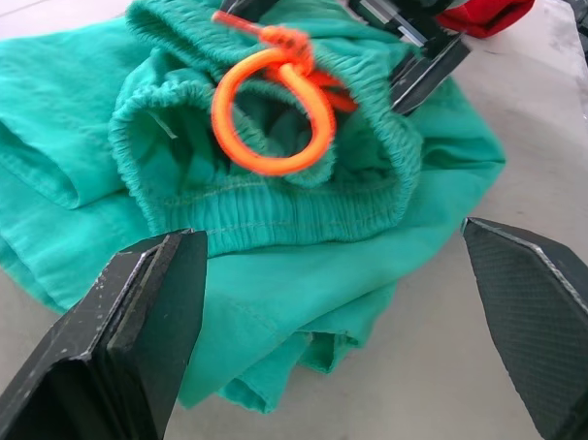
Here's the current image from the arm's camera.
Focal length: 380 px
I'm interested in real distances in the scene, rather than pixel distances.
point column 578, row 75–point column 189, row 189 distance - 42 cm
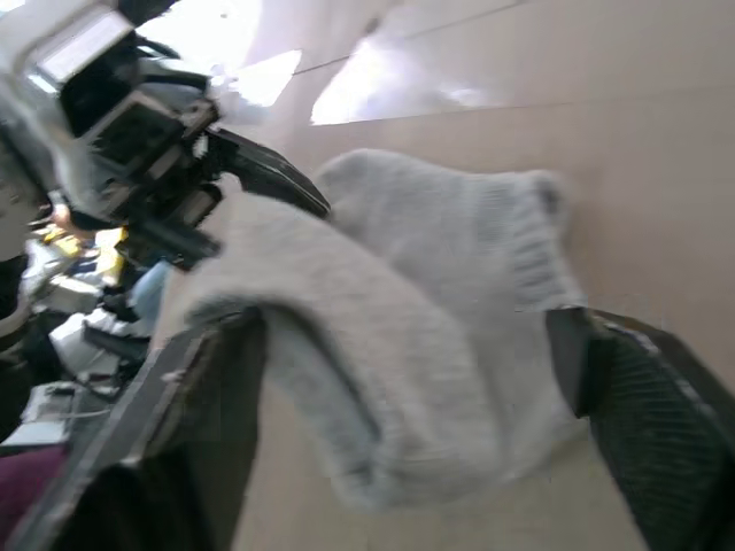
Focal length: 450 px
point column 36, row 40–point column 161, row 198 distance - 8 cm
